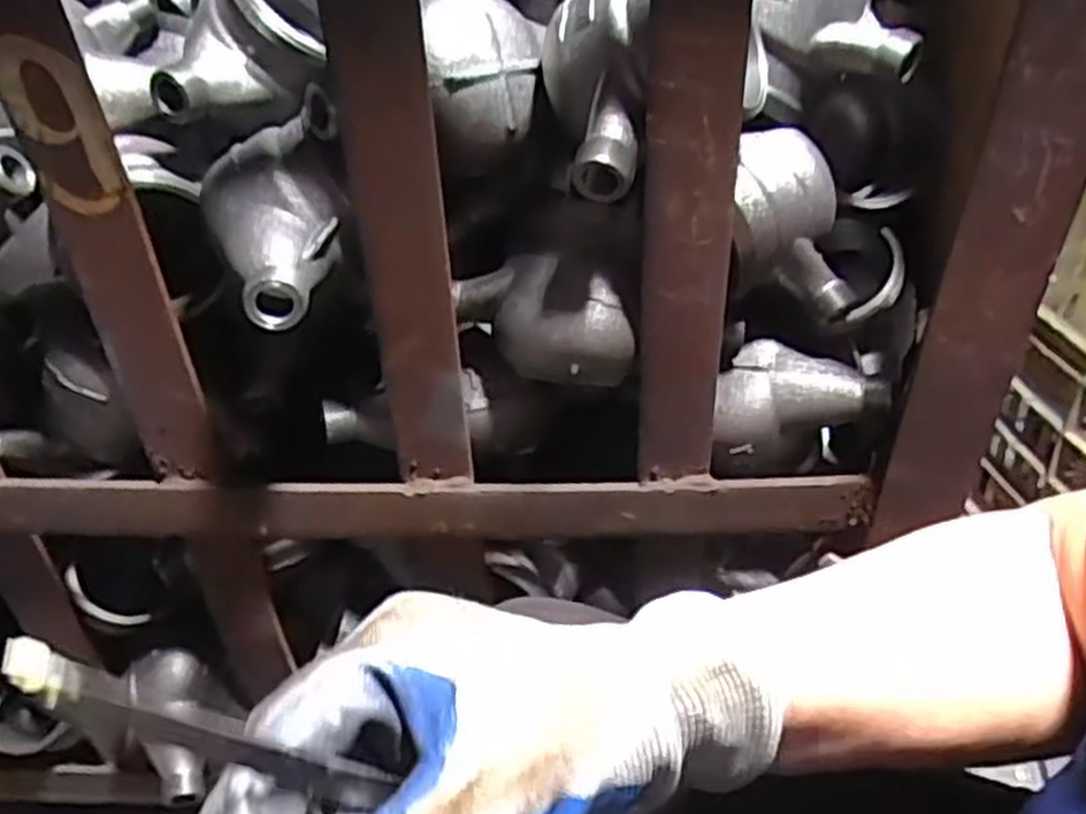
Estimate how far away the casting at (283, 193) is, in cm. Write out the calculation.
Endpoints: (315, 83), (271, 332)
Physical size ≈ 11.3 cm
Apparent size = √((315 − 271)² + (332 − 83)²) = 253 px
Focal length ≈ 920 px
Distance = focal length × physical size ÷ apparent size = 920 × 11.3 ÷ 253 = 41.1 cm
